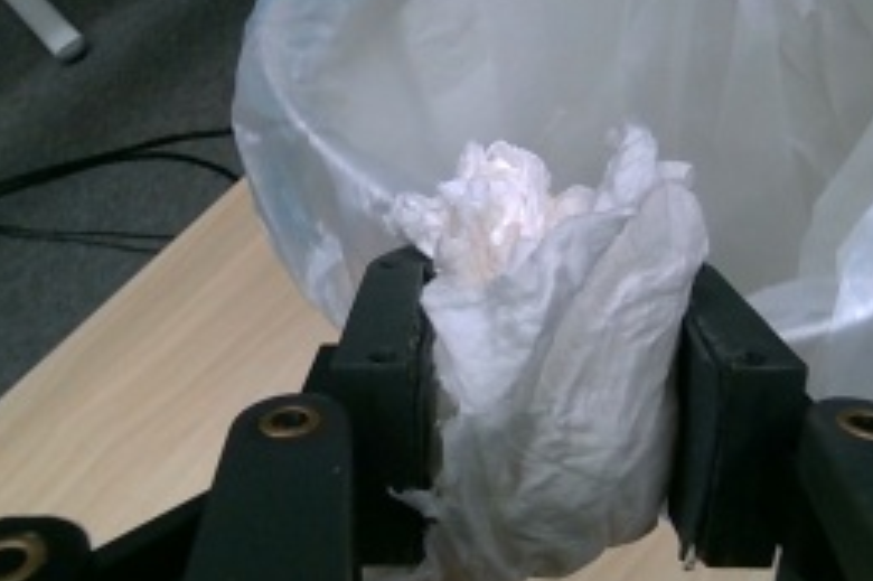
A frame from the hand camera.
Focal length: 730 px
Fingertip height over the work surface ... 28.5 cm
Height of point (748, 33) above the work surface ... 17.9 cm
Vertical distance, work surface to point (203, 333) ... 0.0 cm
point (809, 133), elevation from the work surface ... 14.3 cm
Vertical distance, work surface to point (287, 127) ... 24.2 cm
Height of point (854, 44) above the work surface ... 18.5 cm
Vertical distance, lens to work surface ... 38.9 cm
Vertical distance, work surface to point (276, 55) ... 24.1 cm
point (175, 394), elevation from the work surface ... 0.0 cm
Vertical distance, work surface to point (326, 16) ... 23.6 cm
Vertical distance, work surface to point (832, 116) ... 15.3 cm
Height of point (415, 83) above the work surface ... 17.5 cm
